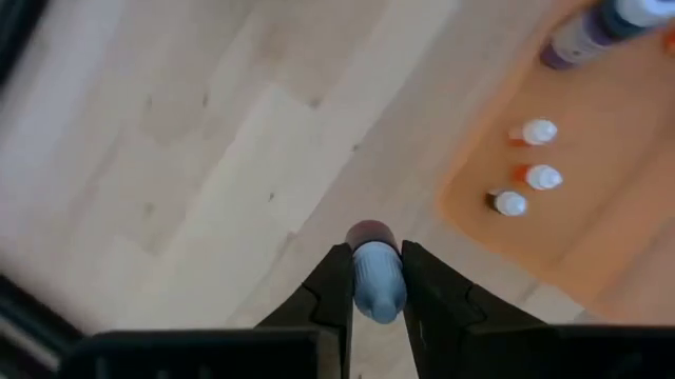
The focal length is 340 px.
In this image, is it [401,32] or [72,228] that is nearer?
[401,32]

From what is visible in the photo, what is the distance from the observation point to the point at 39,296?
0.33 meters

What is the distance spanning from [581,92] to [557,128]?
3.3 cm

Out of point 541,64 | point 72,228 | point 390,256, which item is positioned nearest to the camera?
point 390,256

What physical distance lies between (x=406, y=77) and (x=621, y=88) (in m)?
0.17

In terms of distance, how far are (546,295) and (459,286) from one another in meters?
0.27

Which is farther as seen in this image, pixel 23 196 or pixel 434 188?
pixel 23 196

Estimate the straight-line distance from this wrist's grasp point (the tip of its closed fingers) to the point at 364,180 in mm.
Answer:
184

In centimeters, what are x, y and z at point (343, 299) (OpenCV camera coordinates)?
(0.1, 2.2, 6.9)

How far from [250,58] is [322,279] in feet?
0.86

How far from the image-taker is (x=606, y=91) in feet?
0.87

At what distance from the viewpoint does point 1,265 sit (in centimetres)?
32.8

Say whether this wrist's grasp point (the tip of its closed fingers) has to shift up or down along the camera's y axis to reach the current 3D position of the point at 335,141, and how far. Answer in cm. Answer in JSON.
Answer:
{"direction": "up", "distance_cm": 6.2}

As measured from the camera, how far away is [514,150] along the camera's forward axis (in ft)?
0.91

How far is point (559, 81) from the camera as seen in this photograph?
0.882ft

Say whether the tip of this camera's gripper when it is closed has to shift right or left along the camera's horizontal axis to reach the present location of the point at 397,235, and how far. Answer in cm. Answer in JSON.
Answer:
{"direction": "right", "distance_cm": 3.9}

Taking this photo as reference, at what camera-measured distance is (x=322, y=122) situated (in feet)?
0.95

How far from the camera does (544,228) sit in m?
0.28

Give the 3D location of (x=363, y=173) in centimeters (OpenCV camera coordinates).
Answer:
(1.9, -1.7, 29.1)

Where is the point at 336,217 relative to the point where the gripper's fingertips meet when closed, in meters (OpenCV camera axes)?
(-0.013, 0.002, 0.187)

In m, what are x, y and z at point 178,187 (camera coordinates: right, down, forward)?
(-0.146, -0.004, 0.307)

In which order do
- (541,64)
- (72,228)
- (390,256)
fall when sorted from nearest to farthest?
(390,256), (541,64), (72,228)

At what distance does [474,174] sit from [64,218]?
1.230 ft

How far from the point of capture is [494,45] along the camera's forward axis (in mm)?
271

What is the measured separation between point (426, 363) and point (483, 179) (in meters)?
0.23

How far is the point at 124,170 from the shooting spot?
310 mm

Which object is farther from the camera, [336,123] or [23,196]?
[23,196]
